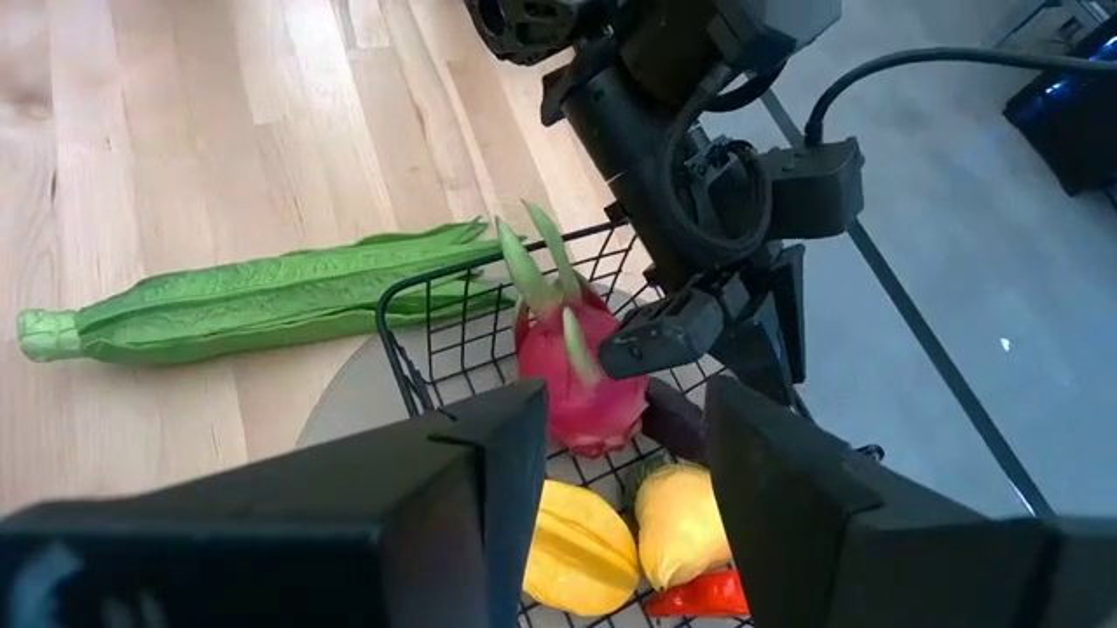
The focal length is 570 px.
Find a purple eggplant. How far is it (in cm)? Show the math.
Position in the image: (674, 416)
Opposite edges: (660, 444), (691, 403)
Size in pixels = √((691 − 660)² + (444 − 403)²) = 51 px
Actual size ≈ 3.9 cm
Distance from the camera = focal length × actual size ÷ size in pixels = 570 × 3.9 ÷ 51 = 43.6 cm
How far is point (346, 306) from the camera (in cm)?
41.0
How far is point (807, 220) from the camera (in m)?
0.261
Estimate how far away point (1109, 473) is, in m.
1.511
